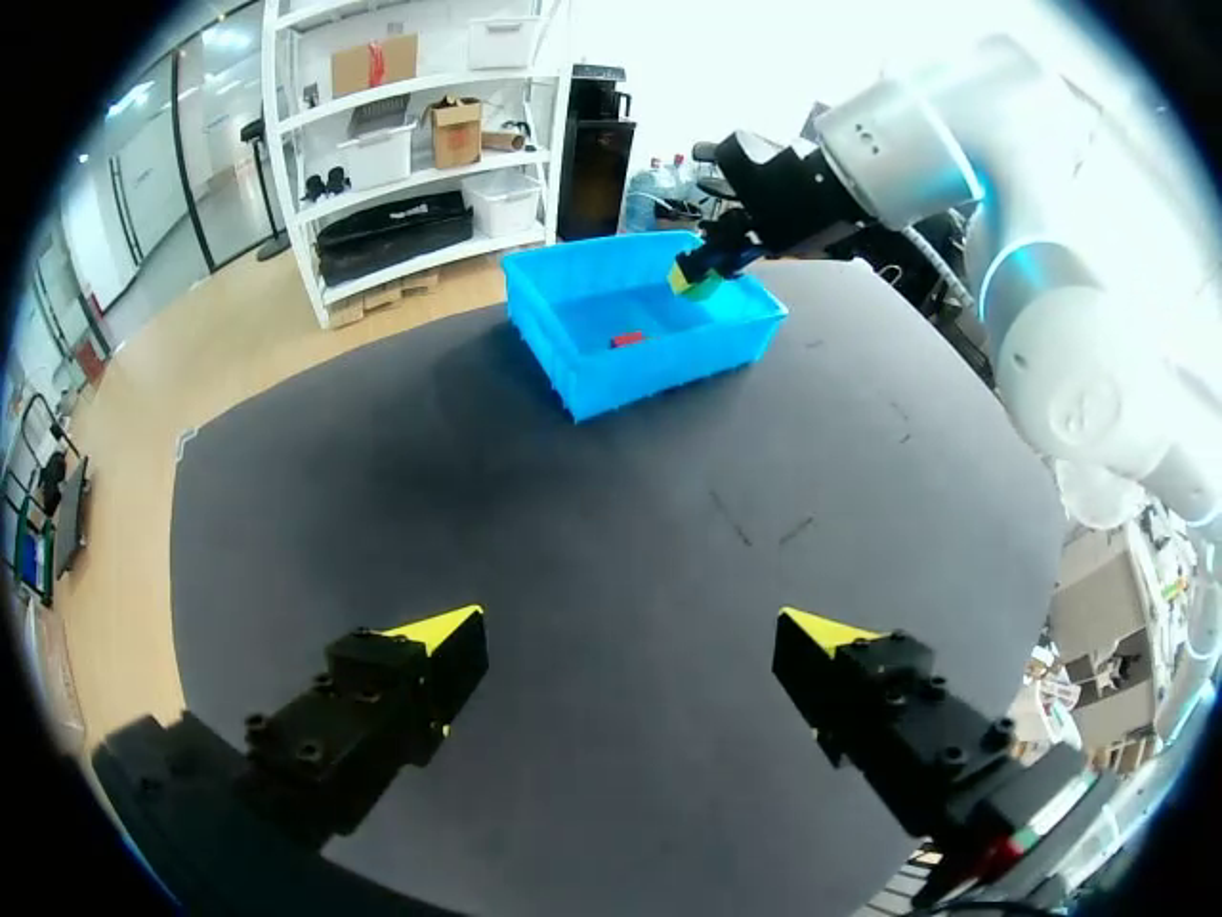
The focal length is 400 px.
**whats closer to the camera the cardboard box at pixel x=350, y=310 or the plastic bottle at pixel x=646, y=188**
The cardboard box

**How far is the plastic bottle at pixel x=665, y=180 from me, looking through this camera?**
About 177.4 cm

